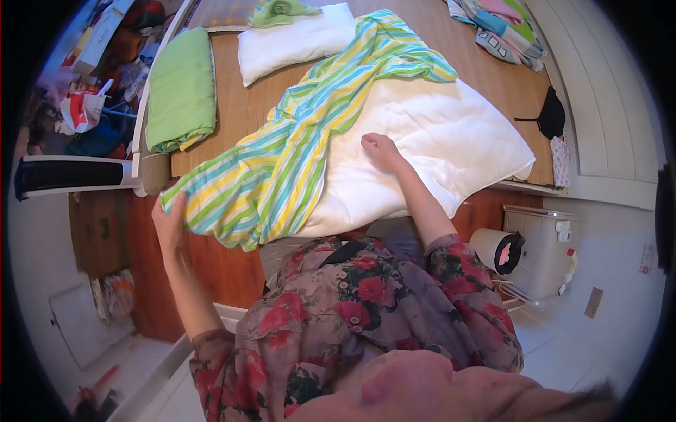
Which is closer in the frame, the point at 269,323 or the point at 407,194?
the point at 269,323

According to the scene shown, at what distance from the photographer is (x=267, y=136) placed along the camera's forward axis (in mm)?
465

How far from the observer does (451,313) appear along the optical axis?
0.218 meters

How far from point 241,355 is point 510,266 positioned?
1.198 meters

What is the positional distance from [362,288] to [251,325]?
0.169 meters

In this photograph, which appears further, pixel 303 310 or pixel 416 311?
pixel 303 310

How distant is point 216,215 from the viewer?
1.171 ft

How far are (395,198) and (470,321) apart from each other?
359 millimetres

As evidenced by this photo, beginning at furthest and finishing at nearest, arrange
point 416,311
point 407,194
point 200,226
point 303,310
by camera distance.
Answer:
1. point 407,194
2. point 200,226
3. point 303,310
4. point 416,311

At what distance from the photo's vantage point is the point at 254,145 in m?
0.451

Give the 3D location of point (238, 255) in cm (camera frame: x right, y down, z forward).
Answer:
(-55.1, 19.2, 106.6)

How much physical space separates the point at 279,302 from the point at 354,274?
122 mm

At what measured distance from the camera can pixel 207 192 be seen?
341 mm

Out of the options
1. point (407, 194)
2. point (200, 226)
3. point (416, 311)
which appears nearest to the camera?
point (416, 311)

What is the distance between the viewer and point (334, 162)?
59.7 cm

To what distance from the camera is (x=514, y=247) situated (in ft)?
2.806

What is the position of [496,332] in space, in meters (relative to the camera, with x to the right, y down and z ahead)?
(0.178, 0.130, 0.175)

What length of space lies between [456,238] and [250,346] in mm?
387

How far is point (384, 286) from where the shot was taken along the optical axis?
0.992 ft

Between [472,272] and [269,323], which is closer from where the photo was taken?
[269,323]

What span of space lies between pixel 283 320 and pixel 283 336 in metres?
0.022

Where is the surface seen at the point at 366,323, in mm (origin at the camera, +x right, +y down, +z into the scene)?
(33, 136, 258)

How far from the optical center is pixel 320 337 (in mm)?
239
